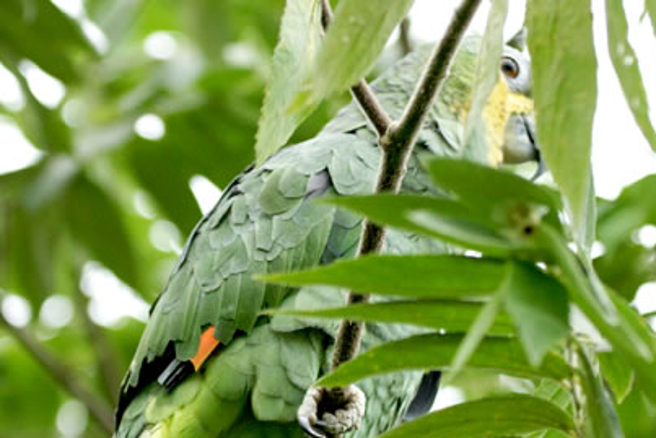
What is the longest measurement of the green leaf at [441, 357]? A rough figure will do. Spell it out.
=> ninety-seven millimetres
